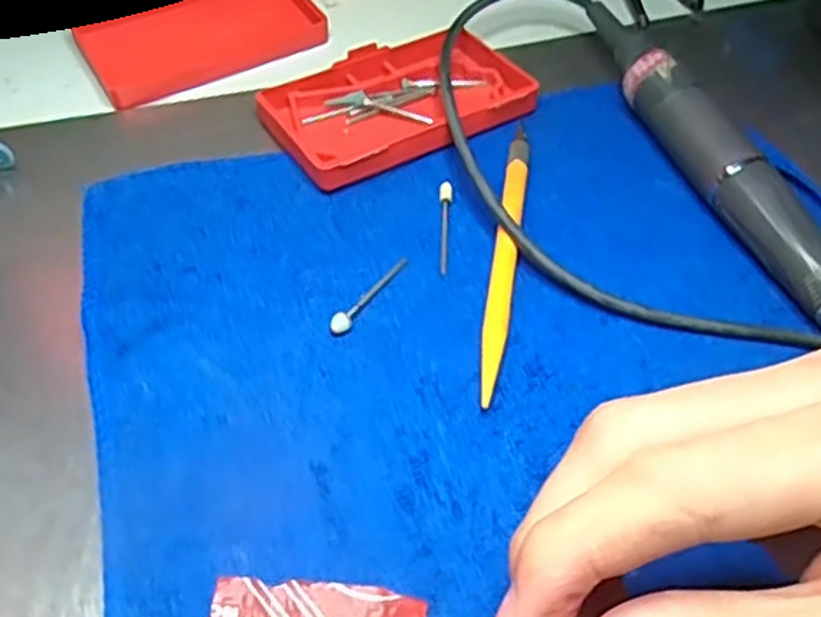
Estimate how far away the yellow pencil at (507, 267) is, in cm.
30.6
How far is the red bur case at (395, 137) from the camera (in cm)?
35.5
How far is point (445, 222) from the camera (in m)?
0.314
